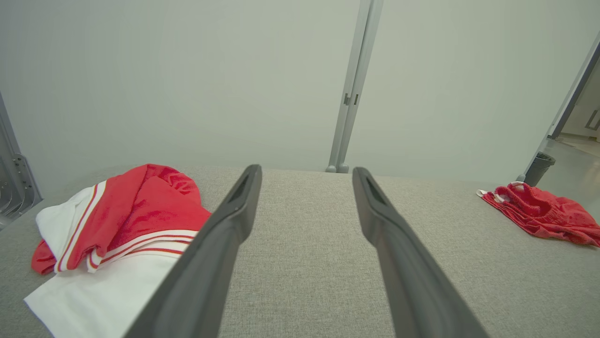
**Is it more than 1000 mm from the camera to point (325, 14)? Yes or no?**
no

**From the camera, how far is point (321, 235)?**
approximately 303 mm

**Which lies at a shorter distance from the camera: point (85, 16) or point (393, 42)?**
point (85, 16)

